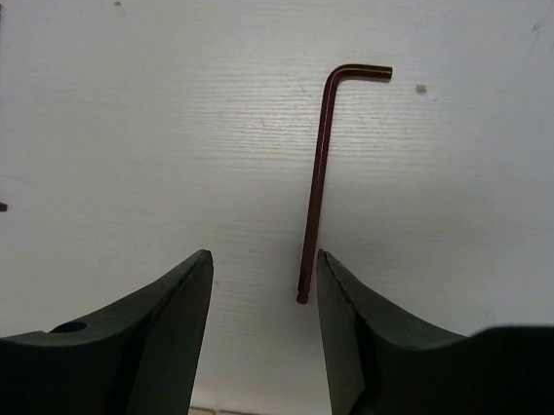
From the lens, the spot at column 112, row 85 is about 26.8 cm away.
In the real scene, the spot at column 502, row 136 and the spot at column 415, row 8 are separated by 9.7 cm, point to point.
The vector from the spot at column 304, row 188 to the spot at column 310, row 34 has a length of 9.9 cm.
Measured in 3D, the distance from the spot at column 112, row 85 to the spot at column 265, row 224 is 14.4 cm.
